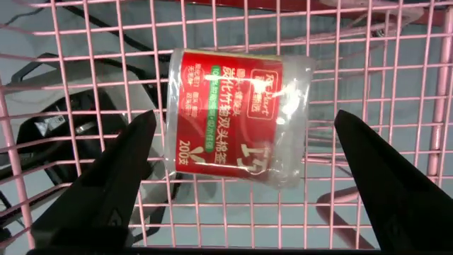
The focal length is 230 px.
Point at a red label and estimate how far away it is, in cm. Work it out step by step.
Position in the image: (233, 117)
Edge pixels: (221, 176), (233, 56)
Size in pixels = sqrt((233 - 221)**2 + (176 - 56)**2) = 121 px
True size ~ 7.5 cm
Depth = focal length * true size / size in pixels = 230 * 7.5 / 121 = 14.3 cm
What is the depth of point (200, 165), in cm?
14.8
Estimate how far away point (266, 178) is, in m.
0.148
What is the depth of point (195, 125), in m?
0.143
